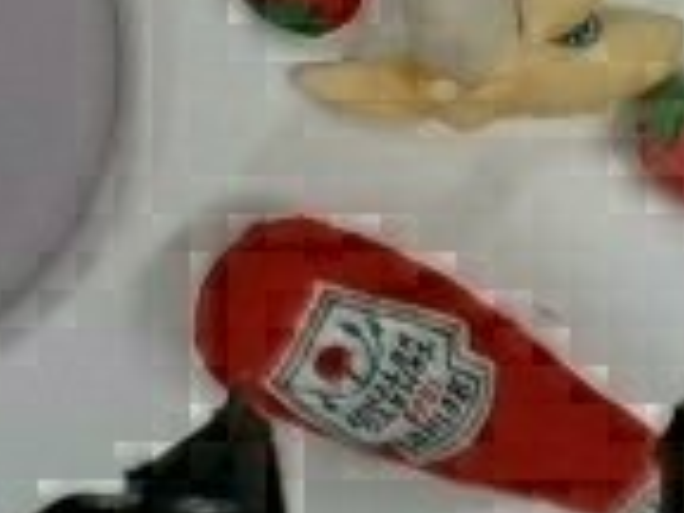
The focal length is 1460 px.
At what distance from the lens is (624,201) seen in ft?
1.856

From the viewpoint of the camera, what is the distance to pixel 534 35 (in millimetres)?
530

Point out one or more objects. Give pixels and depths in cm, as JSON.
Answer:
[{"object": "Ketchup", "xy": [425, 377], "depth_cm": 52.0}]

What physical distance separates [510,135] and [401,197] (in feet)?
0.157

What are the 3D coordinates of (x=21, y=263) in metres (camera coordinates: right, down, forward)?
(-0.118, 0.003, 0.530)

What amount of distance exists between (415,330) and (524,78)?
0.099 m

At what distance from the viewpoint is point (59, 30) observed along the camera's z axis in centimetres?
52.7

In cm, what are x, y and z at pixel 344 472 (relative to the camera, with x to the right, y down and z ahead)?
(0.1, 8.1, 55.5)

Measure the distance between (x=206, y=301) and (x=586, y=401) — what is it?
0.139 m

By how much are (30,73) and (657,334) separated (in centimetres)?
25.4

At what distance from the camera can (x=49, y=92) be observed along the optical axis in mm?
531

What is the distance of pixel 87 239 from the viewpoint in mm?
540

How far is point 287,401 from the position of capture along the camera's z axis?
0.516m

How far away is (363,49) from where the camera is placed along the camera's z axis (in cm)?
55.2

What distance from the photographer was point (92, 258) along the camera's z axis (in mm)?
541
